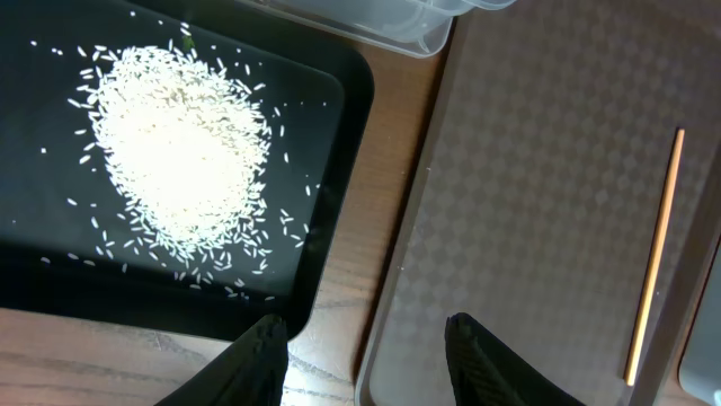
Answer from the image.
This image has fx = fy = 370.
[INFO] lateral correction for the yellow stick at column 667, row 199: right
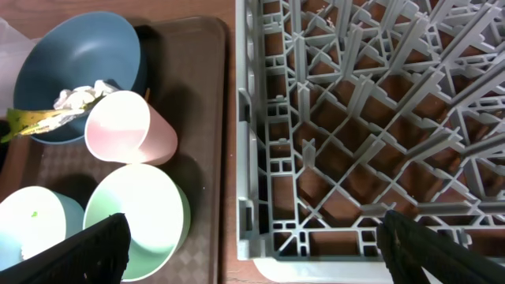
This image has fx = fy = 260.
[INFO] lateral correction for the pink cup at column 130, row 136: left
